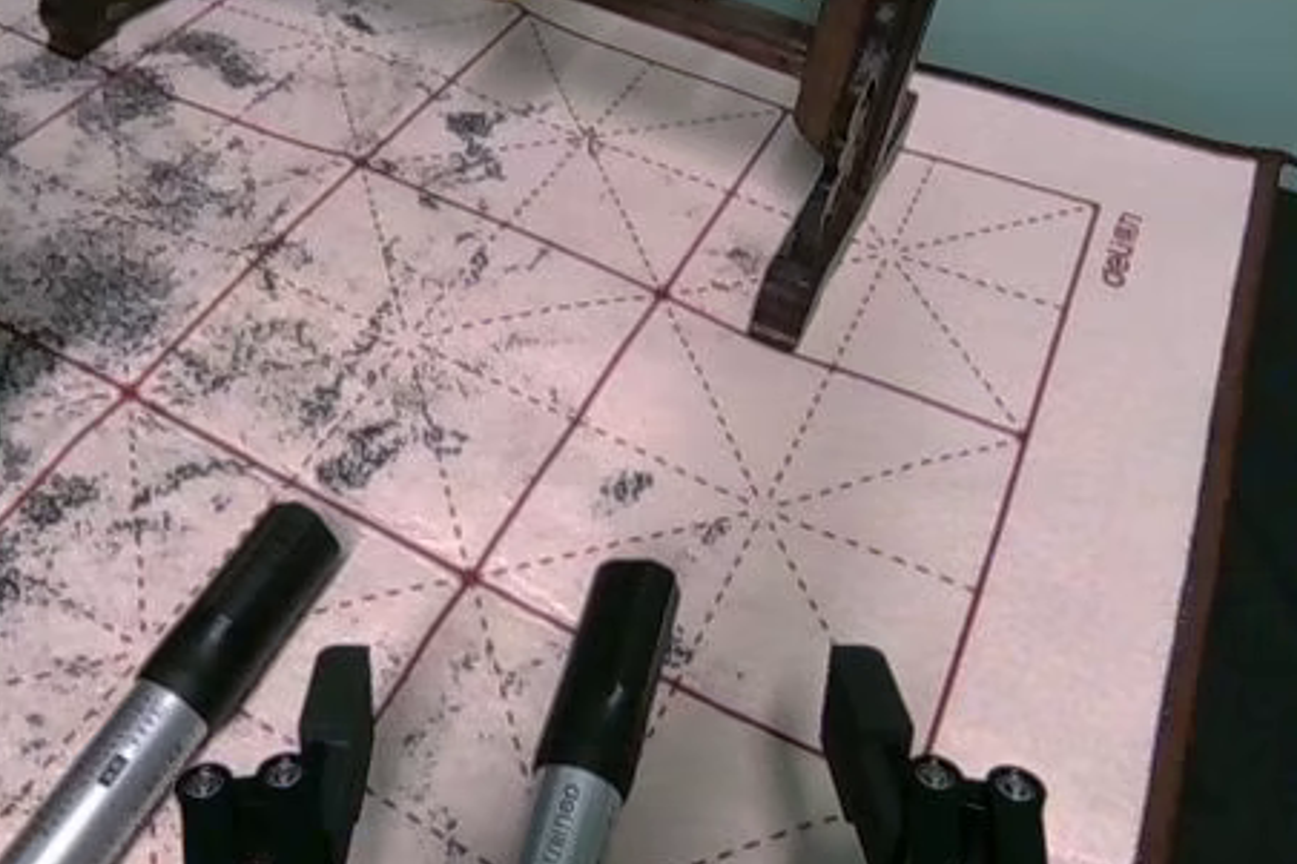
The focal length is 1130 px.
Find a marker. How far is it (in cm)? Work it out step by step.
Location: (213, 655)
Edges: (85, 751), (156, 805)
Span in pixels = sqrt((156 - 85)**2 + (805 - 751)**2) = 89 px
Real span ~ 1.6 cm
Distance = focal length * real span / span in pixels = 1130 * 1.6 / 89 = 20.3 cm
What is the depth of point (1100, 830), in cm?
21.1
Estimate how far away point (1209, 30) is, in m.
0.343
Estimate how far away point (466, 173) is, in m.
0.337
